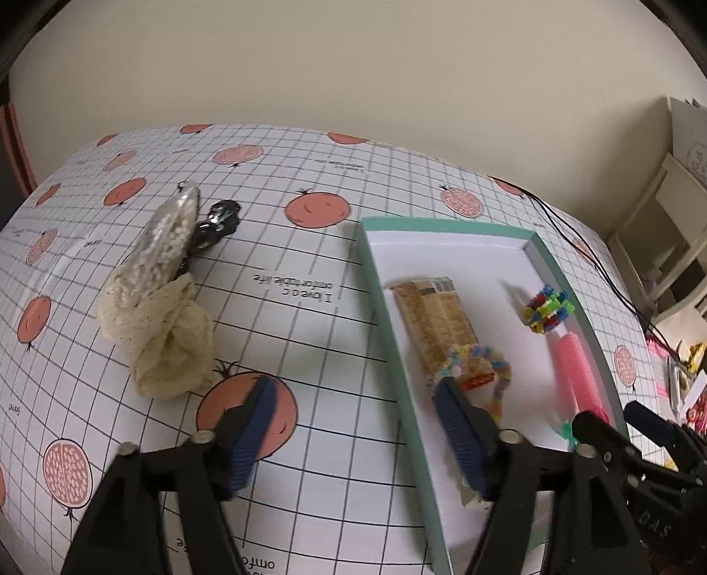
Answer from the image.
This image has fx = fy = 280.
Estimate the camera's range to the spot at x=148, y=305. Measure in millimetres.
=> Depth: 149 mm.
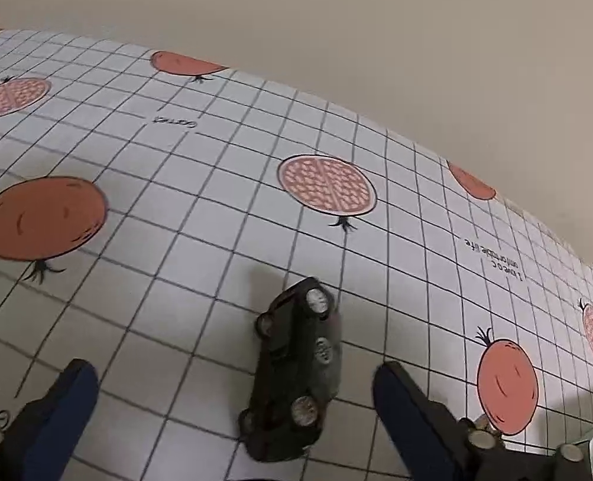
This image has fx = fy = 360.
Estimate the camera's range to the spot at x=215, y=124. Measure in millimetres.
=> Depth: 244 mm.
